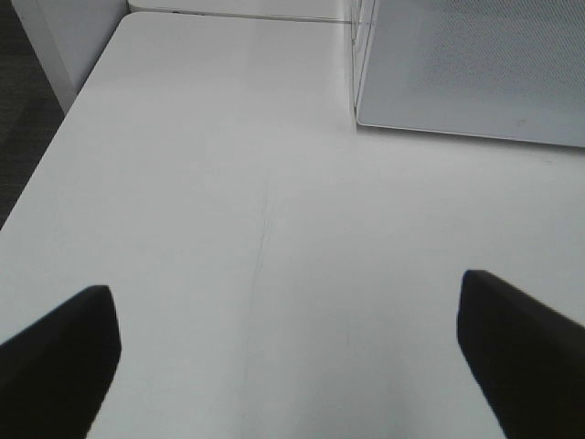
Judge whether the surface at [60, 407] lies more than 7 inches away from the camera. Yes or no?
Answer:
no
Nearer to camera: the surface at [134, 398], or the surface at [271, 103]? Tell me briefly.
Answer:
The nearer one is the surface at [134, 398].
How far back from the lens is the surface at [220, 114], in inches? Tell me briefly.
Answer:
That's 21.9 inches.
